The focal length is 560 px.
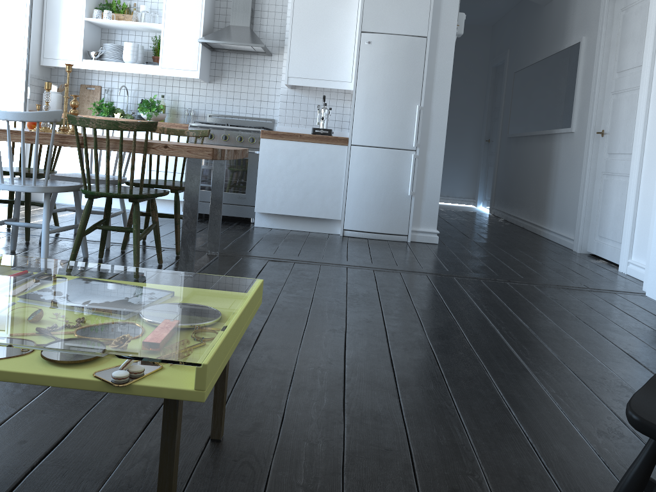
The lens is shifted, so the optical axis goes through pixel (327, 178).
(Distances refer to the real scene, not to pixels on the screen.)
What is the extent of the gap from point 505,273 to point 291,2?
3.08 meters

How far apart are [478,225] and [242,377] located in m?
5.44

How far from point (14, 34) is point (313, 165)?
11.9 meters

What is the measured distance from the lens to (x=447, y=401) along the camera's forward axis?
178 centimetres

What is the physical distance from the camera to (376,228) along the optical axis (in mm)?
4993

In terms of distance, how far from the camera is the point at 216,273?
3228mm

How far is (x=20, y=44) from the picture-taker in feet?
43.9

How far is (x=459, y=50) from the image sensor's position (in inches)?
382

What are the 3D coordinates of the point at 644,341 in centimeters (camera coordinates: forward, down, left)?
(263, 76, -147)

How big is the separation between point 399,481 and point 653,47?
410 centimetres

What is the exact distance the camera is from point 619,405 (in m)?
1.88

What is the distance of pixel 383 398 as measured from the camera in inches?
69.8

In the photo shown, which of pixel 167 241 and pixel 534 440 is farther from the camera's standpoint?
pixel 167 241

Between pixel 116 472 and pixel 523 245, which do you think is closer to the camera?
pixel 116 472

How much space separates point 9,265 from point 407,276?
13.9 ft

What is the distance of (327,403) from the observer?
67.0 inches

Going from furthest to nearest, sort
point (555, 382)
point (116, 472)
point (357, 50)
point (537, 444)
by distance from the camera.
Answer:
point (357, 50) → point (555, 382) → point (537, 444) → point (116, 472)

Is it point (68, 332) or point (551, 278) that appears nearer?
point (551, 278)

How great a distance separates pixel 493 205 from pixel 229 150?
20.1 ft

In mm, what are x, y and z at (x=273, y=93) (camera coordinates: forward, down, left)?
(5833, -884, 560)

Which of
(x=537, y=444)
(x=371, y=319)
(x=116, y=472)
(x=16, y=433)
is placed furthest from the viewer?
(x=371, y=319)

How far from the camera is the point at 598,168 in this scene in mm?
5184

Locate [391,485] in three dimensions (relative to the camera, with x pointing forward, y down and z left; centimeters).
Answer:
(131, 71, -15)
